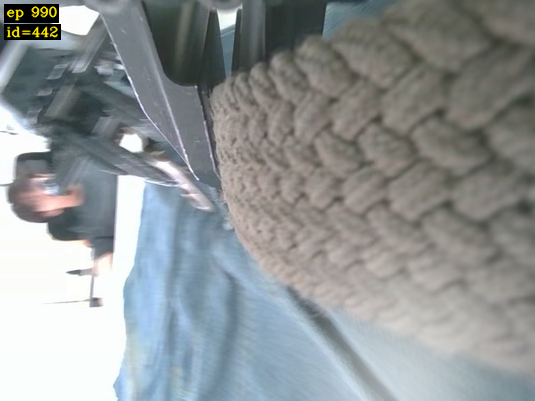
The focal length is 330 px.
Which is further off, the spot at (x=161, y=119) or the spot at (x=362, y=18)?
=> The spot at (x=161, y=119).
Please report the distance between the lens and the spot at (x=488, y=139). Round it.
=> About 4 cm.
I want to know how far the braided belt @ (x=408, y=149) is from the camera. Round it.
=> About 5 cm.
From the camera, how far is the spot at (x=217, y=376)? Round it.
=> About 18 cm.
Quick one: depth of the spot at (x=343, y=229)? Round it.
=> About 5 cm.
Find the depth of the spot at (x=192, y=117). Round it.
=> About 6 cm.
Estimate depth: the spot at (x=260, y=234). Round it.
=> About 7 cm.
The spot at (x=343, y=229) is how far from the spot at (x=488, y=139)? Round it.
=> About 2 cm.
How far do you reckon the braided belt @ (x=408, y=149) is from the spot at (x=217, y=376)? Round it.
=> About 17 cm.
